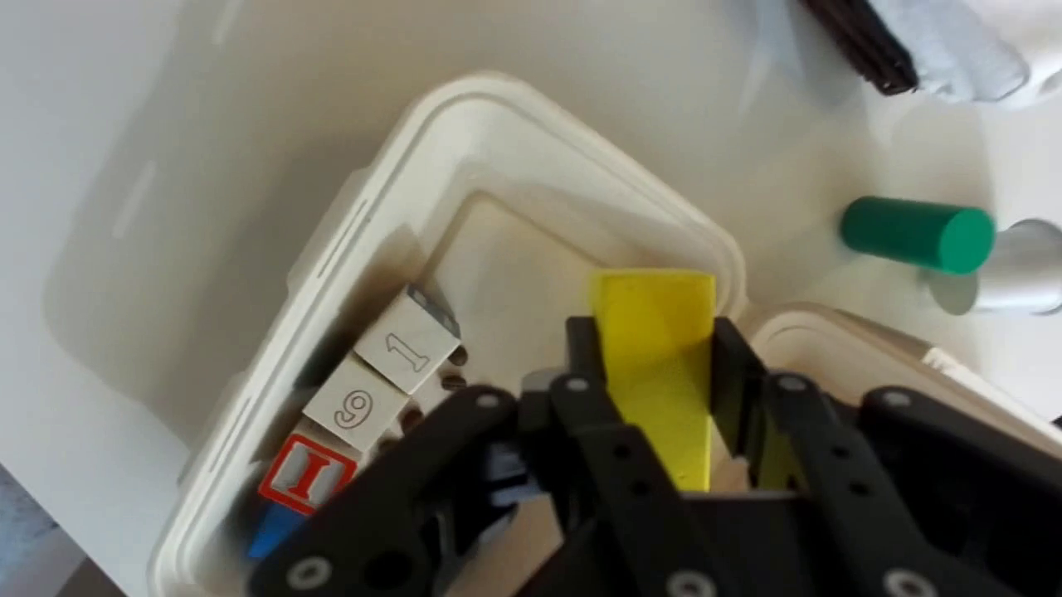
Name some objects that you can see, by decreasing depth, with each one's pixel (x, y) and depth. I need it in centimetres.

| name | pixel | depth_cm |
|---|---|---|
| white cylinder | [1022, 273] | 30.7 |
| white plastic container | [487, 195] | 26.3 |
| dark brown object | [858, 31] | 25.8 |
| green cylinder | [950, 239] | 25.7 |
| red letter block | [306, 472] | 24.5 |
| white number block | [355, 404] | 24.2 |
| white number block | [413, 337] | 23.9 |
| white cloth | [1008, 53] | 23.1 |

